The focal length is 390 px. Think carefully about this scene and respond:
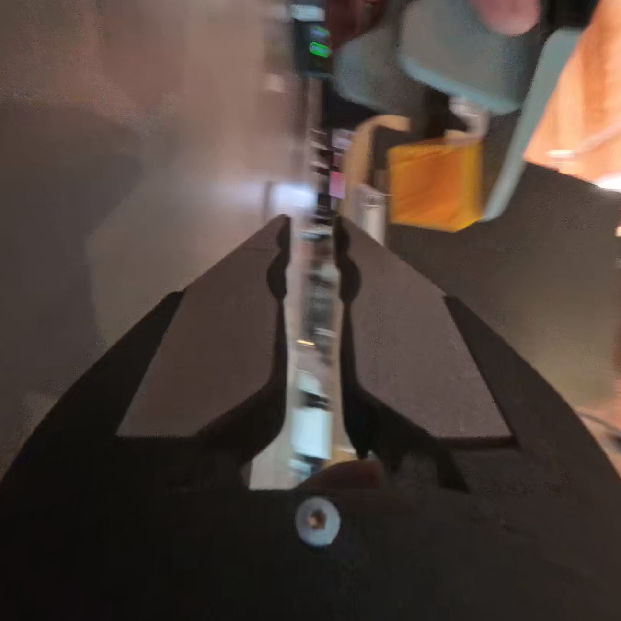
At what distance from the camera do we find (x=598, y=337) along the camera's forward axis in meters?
0.50

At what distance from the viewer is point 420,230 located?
1.074ft

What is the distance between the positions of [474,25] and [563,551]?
5.24 inches

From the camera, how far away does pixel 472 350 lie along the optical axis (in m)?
0.08

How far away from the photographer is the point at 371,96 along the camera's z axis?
0.513ft

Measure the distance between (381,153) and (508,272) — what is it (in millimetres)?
189

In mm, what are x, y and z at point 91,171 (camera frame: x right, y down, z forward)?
(-65, -43, 111)

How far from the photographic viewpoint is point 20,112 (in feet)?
0.28

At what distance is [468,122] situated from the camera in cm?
15.1

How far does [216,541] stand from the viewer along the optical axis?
0.173 feet

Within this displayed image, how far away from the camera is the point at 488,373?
0.08 meters

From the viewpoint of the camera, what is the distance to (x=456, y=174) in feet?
0.45

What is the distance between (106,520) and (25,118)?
0.288 feet

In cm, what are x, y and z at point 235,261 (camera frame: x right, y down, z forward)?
(-2.0, -1.5, 10.5)

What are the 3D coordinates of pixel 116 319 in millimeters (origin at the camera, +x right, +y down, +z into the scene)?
(-66, 1, 134)
